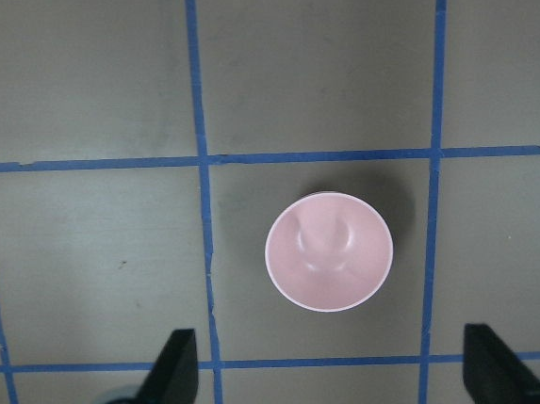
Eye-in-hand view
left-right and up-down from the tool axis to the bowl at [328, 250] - 21 mm to the right; 50 mm down.
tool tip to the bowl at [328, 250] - 307 mm.
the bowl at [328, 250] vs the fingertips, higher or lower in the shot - Higher.
